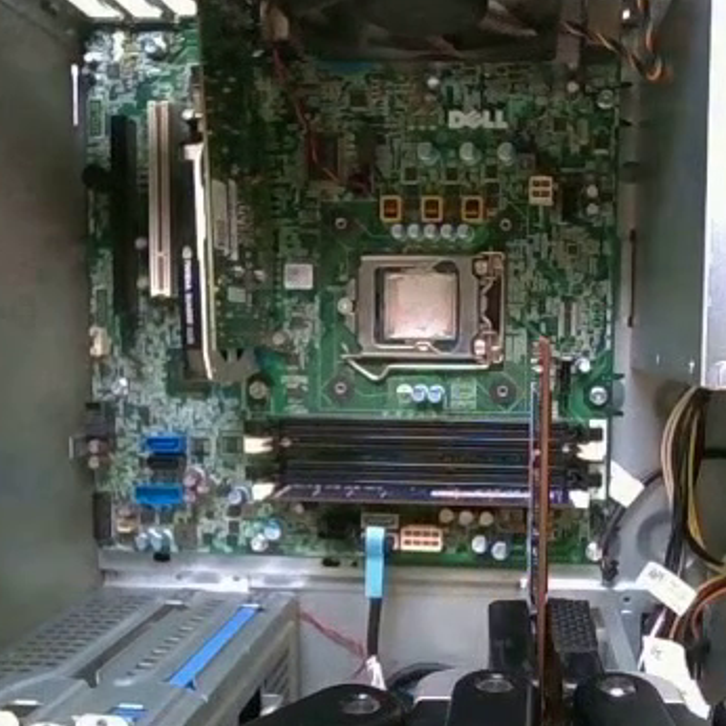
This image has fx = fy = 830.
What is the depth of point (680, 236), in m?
0.269
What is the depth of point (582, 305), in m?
0.376
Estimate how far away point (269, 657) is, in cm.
36.1
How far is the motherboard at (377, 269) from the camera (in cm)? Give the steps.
Physical size ≈ 24.3 cm
Endpoints: (91, 263), (615, 275)
Size in pixels = √((615 − 91)² + (275 − 263)²) = 524 px
Depth = focal length × physical size ÷ size in pixels = 830 × 24.3 ÷ 524 = 38.5 cm
